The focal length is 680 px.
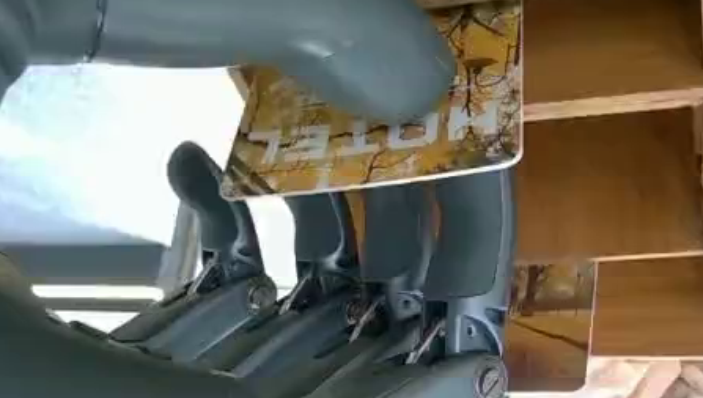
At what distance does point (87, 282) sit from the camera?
2.973 metres

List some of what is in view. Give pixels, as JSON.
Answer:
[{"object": "hotel card", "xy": [449, 139]}]

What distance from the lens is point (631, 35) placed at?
146 millimetres

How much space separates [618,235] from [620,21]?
0.059 m

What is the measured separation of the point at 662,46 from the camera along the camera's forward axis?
5.54 inches

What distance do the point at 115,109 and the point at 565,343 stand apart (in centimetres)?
197.9

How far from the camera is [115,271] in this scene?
2.967 metres

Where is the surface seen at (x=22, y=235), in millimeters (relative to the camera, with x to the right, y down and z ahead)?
(-1355, 156, 3012)

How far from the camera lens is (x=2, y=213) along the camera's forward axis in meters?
2.804

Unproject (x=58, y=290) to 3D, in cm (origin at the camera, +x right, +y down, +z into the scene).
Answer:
(-120.2, 38.5, 297.8)

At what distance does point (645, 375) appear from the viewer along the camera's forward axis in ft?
2.383

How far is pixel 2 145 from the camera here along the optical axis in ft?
7.441

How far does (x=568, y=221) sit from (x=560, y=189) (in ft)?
0.036

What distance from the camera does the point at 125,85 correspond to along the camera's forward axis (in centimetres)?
187.0
